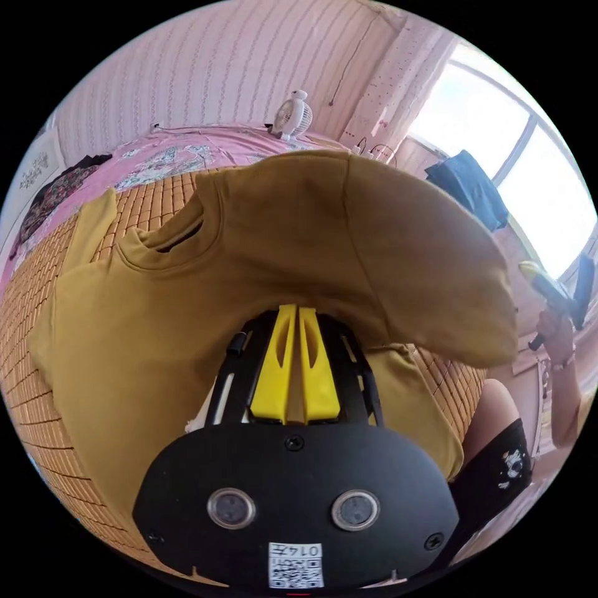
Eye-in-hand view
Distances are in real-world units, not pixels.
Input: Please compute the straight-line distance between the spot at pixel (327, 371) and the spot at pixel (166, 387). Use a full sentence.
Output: Measured point to point, the spot at pixel (327, 371) and the spot at pixel (166, 387) are 15.1 cm apart.
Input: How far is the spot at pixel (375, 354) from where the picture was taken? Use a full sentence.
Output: Looking through the camera, the spot at pixel (375, 354) is about 19.8 cm away.
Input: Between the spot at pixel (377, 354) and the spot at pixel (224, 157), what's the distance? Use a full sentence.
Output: distance from the spot at pixel (377, 354) to the spot at pixel (224, 157) is roughly 64.1 cm
